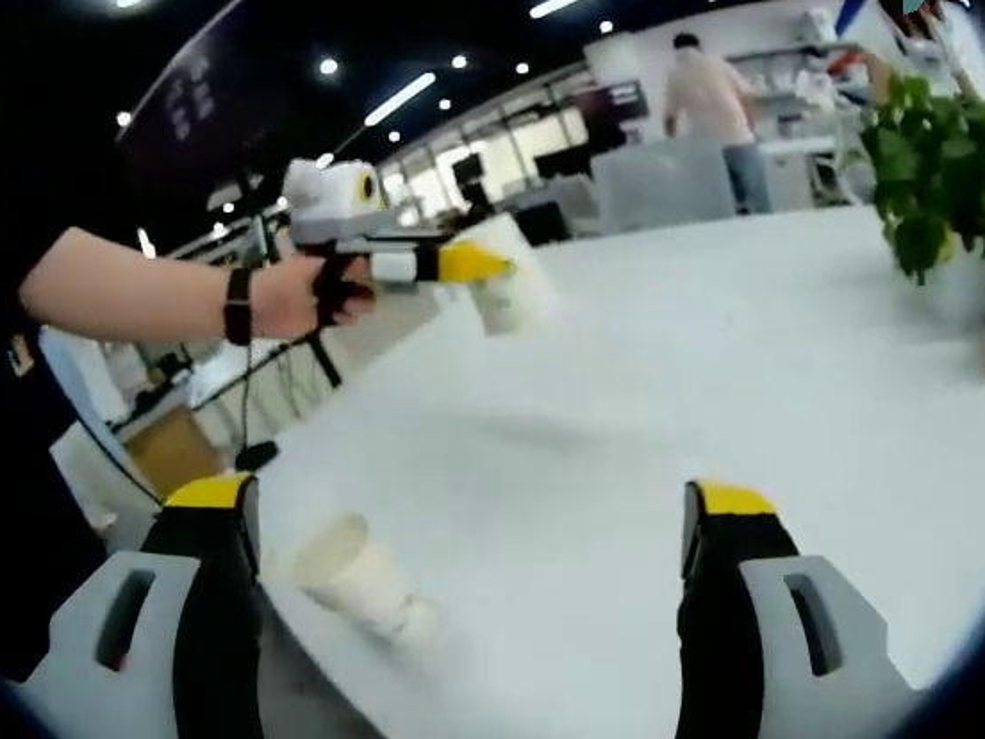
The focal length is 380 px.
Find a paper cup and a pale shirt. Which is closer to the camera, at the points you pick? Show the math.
Paper cup: at (516, 300), depth ~ 29.1 cm
Pale shirt: at (703, 86), depth ~ 159.8 cm
Comparison: 29.1 < 159.8
Answer: paper cup
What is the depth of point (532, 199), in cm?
460.6
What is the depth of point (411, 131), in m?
5.105
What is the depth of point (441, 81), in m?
4.786
